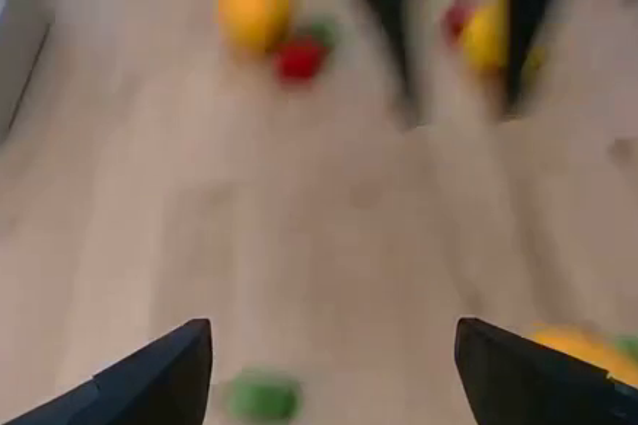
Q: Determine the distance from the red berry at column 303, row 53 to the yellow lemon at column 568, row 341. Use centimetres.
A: Just about 27 centimetres.
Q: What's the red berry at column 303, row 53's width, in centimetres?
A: That'd be about 4 centimetres.
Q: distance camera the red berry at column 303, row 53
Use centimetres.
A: About 36 centimetres from the camera.
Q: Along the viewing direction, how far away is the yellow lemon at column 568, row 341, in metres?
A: Depth: 0.23 metres.
